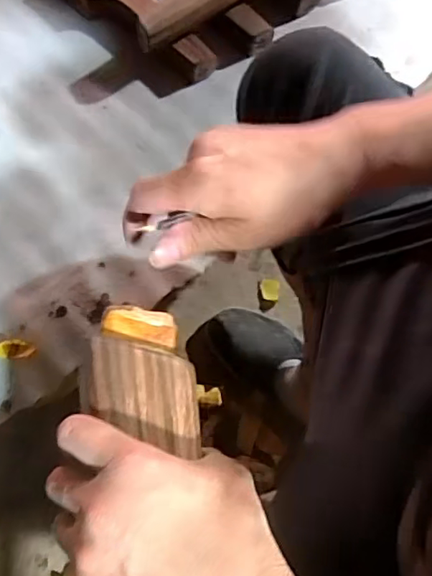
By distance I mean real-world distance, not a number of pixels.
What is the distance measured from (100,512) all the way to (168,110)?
66.2 centimetres

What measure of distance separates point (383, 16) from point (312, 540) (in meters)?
0.807

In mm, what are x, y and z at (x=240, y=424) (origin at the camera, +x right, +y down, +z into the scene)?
(31, 191, 762)

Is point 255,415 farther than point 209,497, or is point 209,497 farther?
point 255,415

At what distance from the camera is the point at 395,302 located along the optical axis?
425 millimetres

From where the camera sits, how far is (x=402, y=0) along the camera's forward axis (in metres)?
0.926

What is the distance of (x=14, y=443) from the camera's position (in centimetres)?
75.9

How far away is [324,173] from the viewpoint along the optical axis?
318 millimetres

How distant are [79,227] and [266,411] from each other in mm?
348

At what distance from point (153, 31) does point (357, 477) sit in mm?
632

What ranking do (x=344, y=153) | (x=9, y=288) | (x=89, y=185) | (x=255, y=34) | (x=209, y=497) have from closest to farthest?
(x=209, y=497)
(x=344, y=153)
(x=9, y=288)
(x=89, y=185)
(x=255, y=34)

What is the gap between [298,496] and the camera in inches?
14.72

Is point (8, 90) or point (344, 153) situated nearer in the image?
point (344, 153)

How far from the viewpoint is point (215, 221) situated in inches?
12.92

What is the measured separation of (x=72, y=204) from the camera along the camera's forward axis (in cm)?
71.3

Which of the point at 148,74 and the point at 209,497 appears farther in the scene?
the point at 148,74

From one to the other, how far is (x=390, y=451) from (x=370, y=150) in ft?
0.632

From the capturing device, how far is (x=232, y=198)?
314mm

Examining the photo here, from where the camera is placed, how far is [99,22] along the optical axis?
0.839 m

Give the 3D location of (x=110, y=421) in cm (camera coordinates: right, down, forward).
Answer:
(-5.9, 7.4, 29.5)

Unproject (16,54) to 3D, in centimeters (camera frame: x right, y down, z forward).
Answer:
(-30.2, -34.6, 82.6)

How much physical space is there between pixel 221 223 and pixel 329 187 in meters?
0.062

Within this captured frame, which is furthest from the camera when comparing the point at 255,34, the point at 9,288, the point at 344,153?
the point at 255,34
